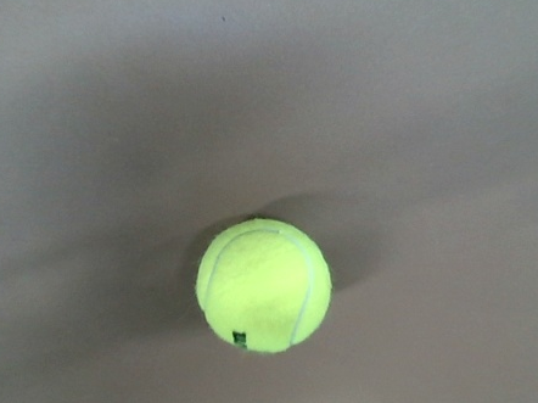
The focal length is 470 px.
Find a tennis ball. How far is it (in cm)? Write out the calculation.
Location: (264, 284)
Edges: (233, 225), (293, 345)
Size in pixels = √((293 − 233)² + (345 − 225)²) = 134 px
Physical size ≈ 6.5 cm
Distance from the camera = focal length × physical size / size in pixels = 470 × 6.5 / 134 = 22.8 cm
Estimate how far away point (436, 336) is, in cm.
30.4
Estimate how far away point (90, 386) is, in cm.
31.0
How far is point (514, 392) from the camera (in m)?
0.333
